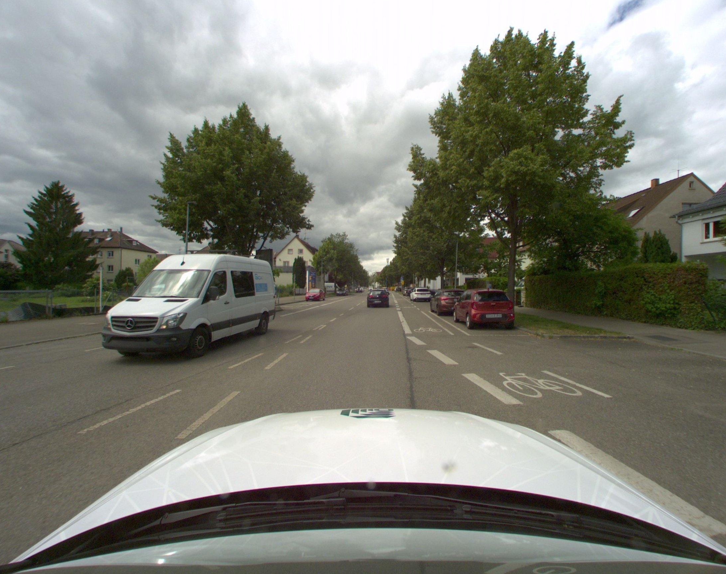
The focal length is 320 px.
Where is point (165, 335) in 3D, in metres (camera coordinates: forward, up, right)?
(7.18, -1.06, -4.39)

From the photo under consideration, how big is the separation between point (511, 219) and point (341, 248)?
49727 mm

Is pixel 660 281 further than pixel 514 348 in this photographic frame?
Yes

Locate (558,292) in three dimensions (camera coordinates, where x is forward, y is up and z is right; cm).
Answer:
(1730, -28, 1045)

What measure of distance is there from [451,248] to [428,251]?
4.70 m

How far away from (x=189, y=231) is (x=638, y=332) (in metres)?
21.0

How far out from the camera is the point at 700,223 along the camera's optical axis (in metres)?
21.3

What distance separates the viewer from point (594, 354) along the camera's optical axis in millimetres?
7375

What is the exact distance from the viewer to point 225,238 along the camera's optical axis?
1919 centimetres

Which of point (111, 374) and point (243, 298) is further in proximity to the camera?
point (243, 298)

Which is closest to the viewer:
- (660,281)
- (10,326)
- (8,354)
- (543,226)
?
(8,354)

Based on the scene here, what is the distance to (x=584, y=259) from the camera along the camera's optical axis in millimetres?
16686

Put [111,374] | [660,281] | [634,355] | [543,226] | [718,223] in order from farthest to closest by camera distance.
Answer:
[718,223] > [543,226] > [660,281] > [634,355] > [111,374]

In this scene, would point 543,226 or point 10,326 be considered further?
point 543,226

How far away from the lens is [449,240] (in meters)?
32.8

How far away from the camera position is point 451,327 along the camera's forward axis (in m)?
12.6

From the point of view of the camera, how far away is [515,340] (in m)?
9.25

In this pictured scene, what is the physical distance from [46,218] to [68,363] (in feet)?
225

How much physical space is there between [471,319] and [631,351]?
473 cm

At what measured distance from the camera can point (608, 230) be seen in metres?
16.2

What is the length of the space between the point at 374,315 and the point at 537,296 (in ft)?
33.2

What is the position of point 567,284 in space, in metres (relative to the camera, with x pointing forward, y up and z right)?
(16.47, 0.11, 10.43)

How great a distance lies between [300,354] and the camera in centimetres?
762
